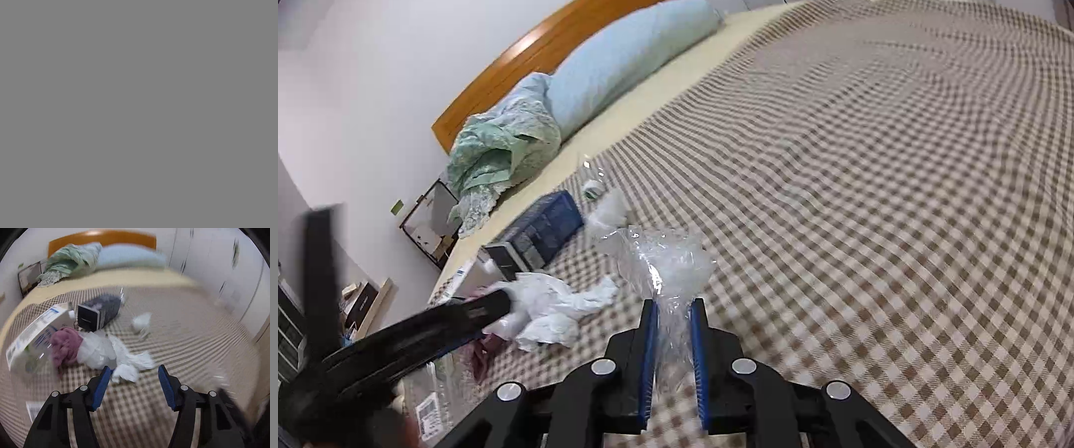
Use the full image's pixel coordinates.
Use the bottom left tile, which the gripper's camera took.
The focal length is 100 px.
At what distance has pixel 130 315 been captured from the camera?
0.308 meters

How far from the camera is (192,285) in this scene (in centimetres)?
67.0

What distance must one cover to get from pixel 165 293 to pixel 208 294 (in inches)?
19.47

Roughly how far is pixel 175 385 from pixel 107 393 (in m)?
0.120

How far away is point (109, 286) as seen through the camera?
46.5 cm

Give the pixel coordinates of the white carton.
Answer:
(39, 329)

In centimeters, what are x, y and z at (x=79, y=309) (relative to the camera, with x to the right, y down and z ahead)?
(-12.5, -7.4, 20.8)

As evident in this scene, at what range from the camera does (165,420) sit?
0.131 m

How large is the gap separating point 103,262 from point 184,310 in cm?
82.1

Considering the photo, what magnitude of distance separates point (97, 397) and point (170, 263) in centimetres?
230.0

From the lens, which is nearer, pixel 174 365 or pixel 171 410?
pixel 171 410

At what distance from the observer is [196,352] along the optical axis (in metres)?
0.244

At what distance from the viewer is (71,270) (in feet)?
1.736

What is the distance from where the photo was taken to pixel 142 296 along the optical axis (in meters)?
0.423

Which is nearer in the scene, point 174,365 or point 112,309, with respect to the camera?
point 174,365

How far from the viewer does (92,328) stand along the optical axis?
0.755 feet

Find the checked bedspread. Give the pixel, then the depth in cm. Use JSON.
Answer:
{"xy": [185, 346], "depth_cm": 25.4}

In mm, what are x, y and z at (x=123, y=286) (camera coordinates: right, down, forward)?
(-50, -276, 477)
